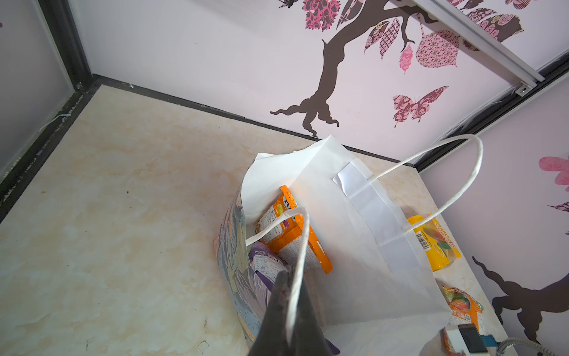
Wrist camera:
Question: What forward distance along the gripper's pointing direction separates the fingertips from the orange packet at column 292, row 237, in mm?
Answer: 180 millimeters.

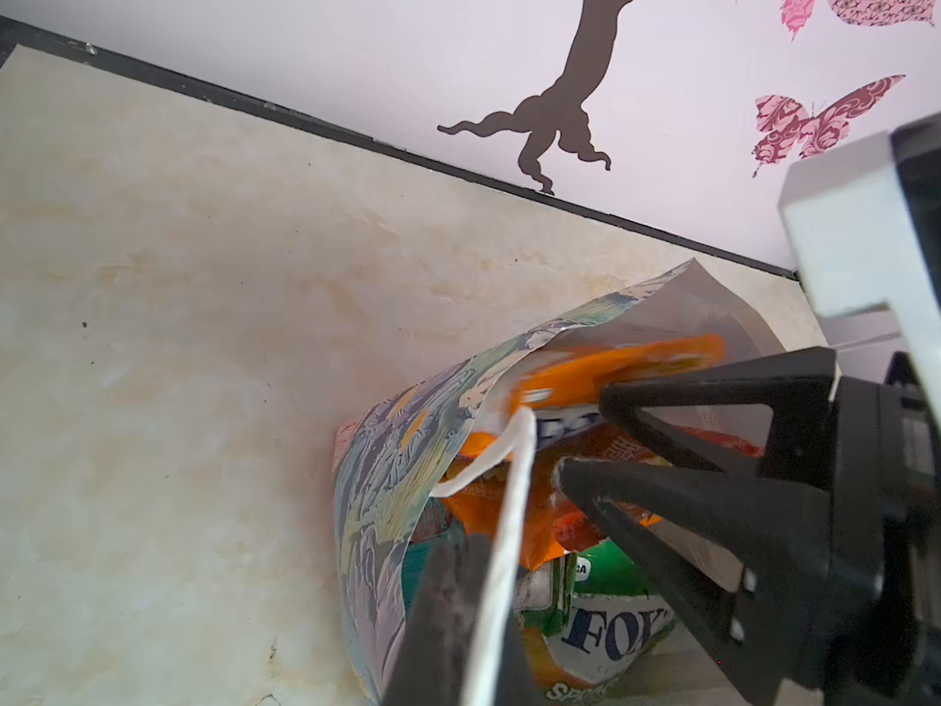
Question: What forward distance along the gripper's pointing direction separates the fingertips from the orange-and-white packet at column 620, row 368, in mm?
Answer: 116 millimeters.

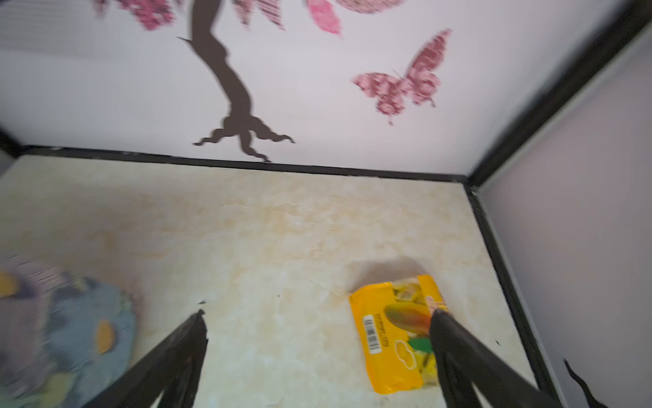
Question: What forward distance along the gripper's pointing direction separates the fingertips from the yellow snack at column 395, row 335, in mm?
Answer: 154 millimeters.

